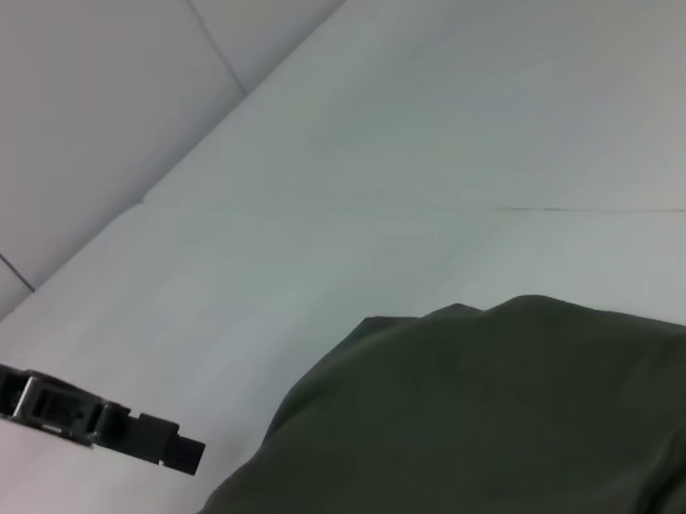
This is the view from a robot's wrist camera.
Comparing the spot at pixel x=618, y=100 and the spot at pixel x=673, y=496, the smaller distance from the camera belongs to the spot at pixel x=673, y=496.
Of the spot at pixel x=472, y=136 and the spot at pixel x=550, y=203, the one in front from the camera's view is the spot at pixel x=550, y=203.
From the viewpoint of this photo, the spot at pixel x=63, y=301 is 82 cm away.
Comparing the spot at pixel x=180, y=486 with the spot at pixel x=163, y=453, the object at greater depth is the spot at pixel x=180, y=486.
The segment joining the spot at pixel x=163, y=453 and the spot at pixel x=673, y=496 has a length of 23 cm.
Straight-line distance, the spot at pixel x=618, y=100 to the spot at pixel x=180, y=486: 41 cm.
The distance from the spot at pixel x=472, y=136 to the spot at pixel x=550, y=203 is 15 cm.
